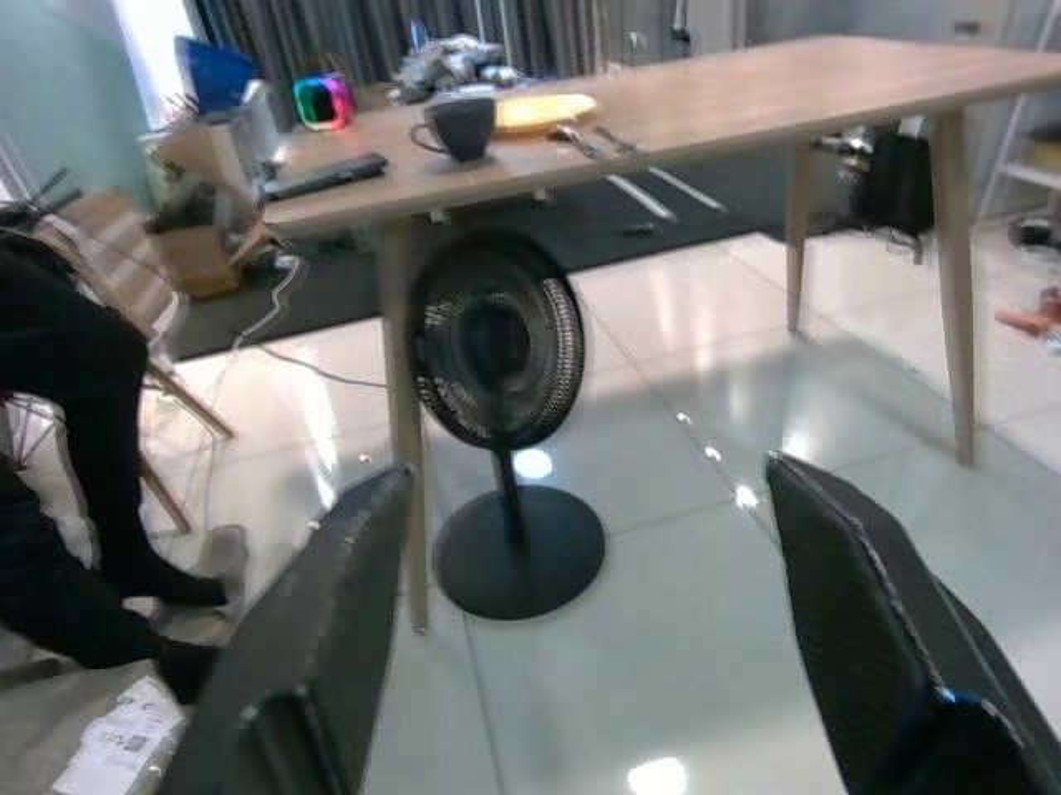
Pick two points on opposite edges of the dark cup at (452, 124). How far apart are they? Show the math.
True span ≈ 6.7 cm
Opposite edges: (452, 98), (452, 156)
Span in the image = 156 - 98 = 58 px
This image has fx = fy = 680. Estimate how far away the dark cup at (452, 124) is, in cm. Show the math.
Depth = focal length * true span / span in the image = 680 * 6.7 / 58 = 78.6 cm
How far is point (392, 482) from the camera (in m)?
0.102
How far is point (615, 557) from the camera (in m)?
1.238
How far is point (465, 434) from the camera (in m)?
0.956
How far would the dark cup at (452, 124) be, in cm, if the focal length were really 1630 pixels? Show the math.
Depth = focal length * true span / span in the image = 1630 * 6.7 / 58 = 188.3 cm
